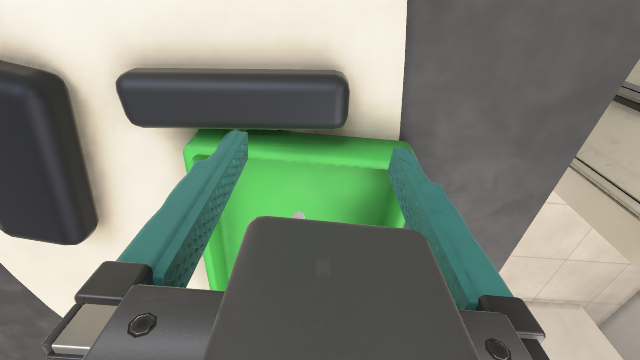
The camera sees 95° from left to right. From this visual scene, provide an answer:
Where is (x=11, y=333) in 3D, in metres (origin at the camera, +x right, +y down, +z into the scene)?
(-0.559, 0.278, 0.536)

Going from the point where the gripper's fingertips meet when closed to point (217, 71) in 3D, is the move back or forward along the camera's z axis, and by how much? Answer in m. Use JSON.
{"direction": "forward", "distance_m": 0.081}

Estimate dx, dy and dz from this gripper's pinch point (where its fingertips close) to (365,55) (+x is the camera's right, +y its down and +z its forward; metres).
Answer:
(0.040, -0.093, 0.090)

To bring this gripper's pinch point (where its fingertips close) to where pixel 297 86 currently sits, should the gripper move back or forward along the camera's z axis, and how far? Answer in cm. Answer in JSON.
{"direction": "forward", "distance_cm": 7.3}

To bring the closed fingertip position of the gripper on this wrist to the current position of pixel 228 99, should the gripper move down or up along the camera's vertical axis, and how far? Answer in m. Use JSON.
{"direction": "up", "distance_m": 0.052}

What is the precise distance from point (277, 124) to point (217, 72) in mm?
65

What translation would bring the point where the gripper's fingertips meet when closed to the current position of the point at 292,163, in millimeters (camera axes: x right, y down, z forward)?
(-30, -2, 150)

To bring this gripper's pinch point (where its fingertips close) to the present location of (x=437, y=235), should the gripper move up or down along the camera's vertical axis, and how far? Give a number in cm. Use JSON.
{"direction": "down", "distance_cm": 3.5}

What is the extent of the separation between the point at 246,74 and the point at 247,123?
0.133ft

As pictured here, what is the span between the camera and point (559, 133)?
303 mm

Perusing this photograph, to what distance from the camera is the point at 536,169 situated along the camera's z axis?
327 mm

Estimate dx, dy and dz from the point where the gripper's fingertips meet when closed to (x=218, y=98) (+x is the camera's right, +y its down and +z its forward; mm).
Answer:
(-84, -52, 77)

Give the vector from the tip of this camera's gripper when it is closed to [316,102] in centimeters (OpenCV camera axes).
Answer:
(-0.3, -4.9, 7.8)

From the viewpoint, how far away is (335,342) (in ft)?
0.107

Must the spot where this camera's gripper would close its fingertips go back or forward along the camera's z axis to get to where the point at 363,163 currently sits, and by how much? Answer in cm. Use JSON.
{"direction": "forward", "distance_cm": 9.9}

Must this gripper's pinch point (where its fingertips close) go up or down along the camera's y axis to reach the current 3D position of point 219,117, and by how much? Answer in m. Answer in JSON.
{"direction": "up", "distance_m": 0.039}

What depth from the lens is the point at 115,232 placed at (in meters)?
0.382

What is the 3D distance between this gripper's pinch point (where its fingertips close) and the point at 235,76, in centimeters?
12.3

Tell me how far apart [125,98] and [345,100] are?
0.603 ft

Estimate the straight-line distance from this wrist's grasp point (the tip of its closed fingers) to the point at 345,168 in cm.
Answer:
15.6
